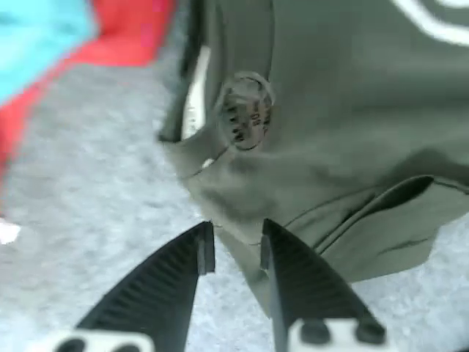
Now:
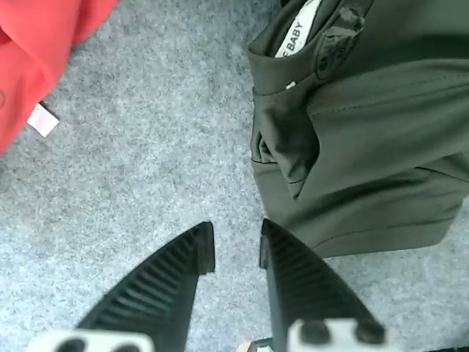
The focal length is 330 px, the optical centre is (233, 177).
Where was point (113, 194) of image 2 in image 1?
[91, 277]
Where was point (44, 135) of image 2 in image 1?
[10, 241]
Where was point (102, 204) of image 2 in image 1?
[84, 287]
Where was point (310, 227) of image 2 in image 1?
hidden
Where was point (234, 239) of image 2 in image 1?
[217, 292]
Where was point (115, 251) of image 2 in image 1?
hidden
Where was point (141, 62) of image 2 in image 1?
[73, 160]
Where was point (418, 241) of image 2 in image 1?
[402, 264]
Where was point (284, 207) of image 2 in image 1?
[255, 257]
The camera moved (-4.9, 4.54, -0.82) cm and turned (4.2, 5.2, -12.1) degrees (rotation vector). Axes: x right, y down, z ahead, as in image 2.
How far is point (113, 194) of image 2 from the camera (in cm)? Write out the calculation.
In image 1: (91, 277)
Lens distortion: small
With the camera's turn undone = (91, 277) rotated by (-4.2, -5.2, 12.1) degrees = (28, 271)
Disparity in x = 28 − 113 = -85 px
Pixels from centre = 28 − 233 = -205 px
Depth = (focal length × move right − pixels from centre × move ahead) / disparity = (330 × (-4.9) − (-205) × (-0.82)) / (-85) = (-1617 − 168.1) / (-85) = -1785.1 / (-85) = 21.0 cm
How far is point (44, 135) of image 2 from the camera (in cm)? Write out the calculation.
In image 1: (10, 241)
Lens distortion: small
With the camera's turn undone = (10, 241) rotated by (-4.2, -5.2, 12.1) degrees = (-52, 216)
Disparity in x = -52 − 44 = -96 px
Pixels from centre = -52 − 233 = -285 px
Depth = (focal length × move right − pixels from centre × move ahead) / disparity = (330 × (-4.9) − (-285) × (-0.82)) / (-96) = (-1617 − 233.7) / (-96) = -1850.7 / (-96) = 19.3 cm
